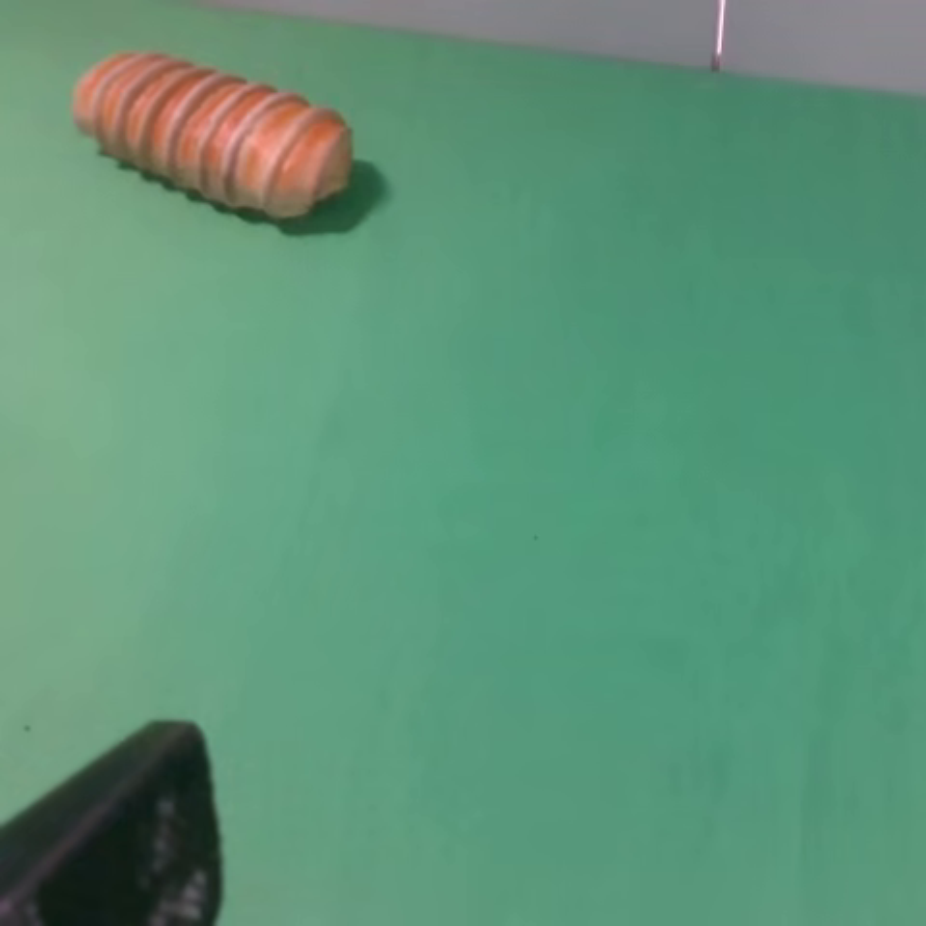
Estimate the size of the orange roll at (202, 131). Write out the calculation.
Actual size ~ 13.9 cm
Edge pixels: (74, 92), (349, 177)
Size in pixels = sqrt((349 - 74)**2 + (177 - 92)**2) = 288 px
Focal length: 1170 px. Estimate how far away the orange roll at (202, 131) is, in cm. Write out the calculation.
Depth = focal length * actual size / size in pixels = 1170 * 13.9 / 288 = 56.5 cm
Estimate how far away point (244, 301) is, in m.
0.53
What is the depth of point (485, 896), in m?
0.36
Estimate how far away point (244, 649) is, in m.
0.42
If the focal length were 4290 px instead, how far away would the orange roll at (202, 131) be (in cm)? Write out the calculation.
Depth = focal length * actual size / size in pixels = 4290 * 13.9 / 288 = 207.1 cm
